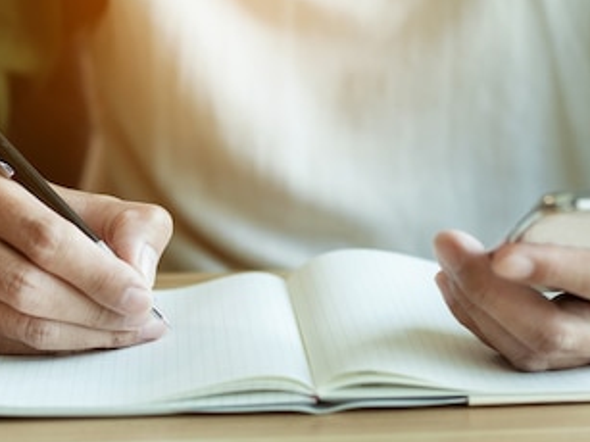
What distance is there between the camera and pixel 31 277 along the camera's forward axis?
0.62m

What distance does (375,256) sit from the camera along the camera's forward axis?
80 centimetres

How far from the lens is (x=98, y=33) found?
43.1 inches

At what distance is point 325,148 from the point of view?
1.02 metres

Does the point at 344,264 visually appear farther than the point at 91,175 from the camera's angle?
No

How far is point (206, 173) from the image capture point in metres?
1.05

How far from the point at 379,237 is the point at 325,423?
48 cm

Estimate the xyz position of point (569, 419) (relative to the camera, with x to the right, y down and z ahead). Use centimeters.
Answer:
(12, 9, 57)

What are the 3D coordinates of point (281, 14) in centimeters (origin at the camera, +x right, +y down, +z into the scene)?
(-1, -17, 103)

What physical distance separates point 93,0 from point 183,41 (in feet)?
0.39

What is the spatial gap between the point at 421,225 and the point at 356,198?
60 millimetres

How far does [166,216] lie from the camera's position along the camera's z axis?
67cm

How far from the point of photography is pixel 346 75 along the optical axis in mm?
1024

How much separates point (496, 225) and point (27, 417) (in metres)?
0.56

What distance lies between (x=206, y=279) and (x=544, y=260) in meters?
0.36

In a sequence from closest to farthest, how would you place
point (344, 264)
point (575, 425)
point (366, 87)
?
point (575, 425) < point (344, 264) < point (366, 87)

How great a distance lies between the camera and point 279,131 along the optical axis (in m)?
1.02

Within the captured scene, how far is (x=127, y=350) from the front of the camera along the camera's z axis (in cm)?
65

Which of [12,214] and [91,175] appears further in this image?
[91,175]

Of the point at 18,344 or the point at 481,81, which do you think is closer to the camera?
the point at 18,344

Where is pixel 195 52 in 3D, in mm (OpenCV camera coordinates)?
(-83, -139, 1023)

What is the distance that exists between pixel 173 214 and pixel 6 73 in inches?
7.6

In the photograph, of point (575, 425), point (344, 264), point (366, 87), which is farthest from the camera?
point (366, 87)
